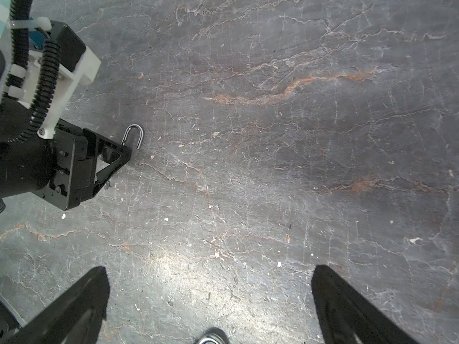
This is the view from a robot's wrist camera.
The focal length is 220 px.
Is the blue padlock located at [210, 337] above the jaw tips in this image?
no
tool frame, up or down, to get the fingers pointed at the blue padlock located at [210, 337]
down
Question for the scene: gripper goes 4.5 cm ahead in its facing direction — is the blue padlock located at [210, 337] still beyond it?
yes
